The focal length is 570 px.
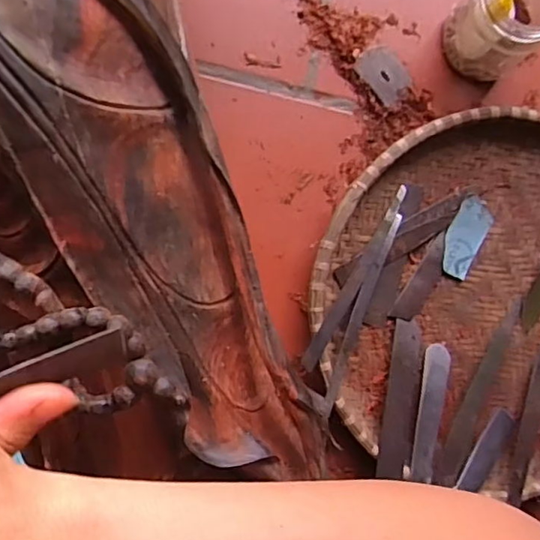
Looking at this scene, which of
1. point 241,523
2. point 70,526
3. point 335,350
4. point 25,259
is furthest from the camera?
point 335,350

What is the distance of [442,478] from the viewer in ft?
1.620

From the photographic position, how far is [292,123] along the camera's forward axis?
20.81 inches

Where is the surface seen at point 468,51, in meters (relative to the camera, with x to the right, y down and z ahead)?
(0.169, -0.183, 0.535)

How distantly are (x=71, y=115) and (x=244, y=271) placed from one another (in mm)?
90

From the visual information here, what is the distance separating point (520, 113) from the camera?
532 millimetres

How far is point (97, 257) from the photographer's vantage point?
22.3 cm

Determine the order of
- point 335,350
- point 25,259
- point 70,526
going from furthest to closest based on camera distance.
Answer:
1. point 335,350
2. point 25,259
3. point 70,526

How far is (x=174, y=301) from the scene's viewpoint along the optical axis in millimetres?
234

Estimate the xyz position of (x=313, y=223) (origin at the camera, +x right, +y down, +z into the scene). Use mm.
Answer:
(38, -38, 522)

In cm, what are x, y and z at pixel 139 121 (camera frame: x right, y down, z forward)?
(-5.1, -5.5, 22.7)

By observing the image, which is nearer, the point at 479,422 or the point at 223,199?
the point at 223,199

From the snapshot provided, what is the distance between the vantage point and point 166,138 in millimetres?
237

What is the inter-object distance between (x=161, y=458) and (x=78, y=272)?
9.3 centimetres

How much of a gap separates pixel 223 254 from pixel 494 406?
0.385 m

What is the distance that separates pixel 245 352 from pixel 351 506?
0.085m

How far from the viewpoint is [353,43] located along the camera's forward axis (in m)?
0.539

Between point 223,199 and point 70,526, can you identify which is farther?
point 223,199

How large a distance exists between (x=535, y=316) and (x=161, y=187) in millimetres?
430

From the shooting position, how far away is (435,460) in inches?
19.61

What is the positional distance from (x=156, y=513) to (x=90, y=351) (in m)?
0.062

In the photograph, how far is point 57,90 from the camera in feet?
0.692

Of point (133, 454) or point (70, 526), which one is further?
point (133, 454)
